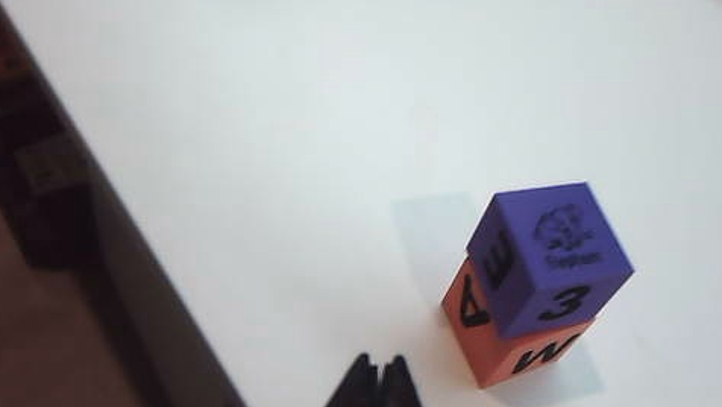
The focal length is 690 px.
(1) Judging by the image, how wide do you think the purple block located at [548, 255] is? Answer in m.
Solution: about 0.066 meters
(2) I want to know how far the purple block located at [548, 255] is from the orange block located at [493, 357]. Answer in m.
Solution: about 0.069 meters
